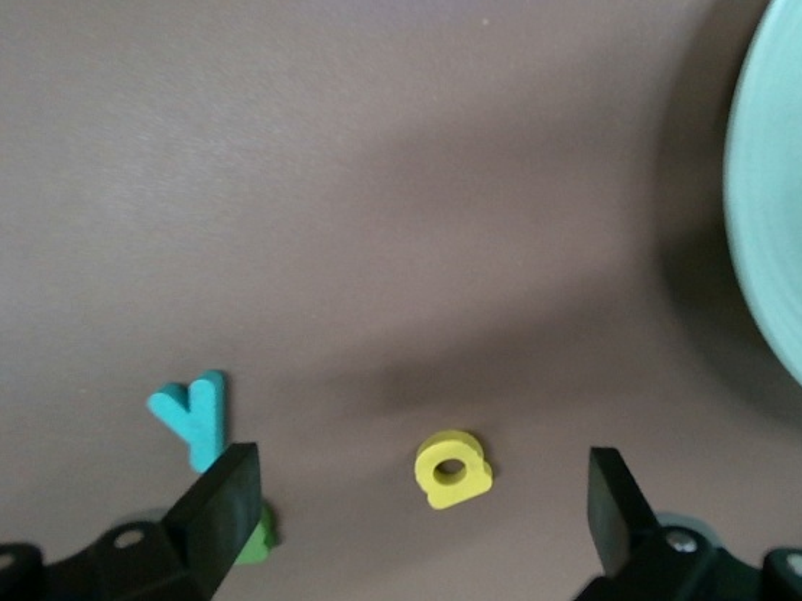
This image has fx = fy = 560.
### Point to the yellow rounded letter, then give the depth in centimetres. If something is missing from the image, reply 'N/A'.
column 453, row 467, 20.3 cm

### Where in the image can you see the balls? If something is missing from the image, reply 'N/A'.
N/A

